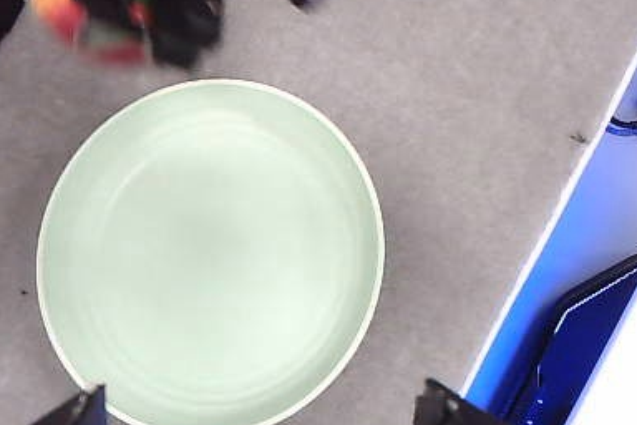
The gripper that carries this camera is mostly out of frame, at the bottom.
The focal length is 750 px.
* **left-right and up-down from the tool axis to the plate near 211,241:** left by 3.0 centimeters, then down by 7.3 centimeters
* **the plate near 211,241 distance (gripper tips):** 30.5 centimeters
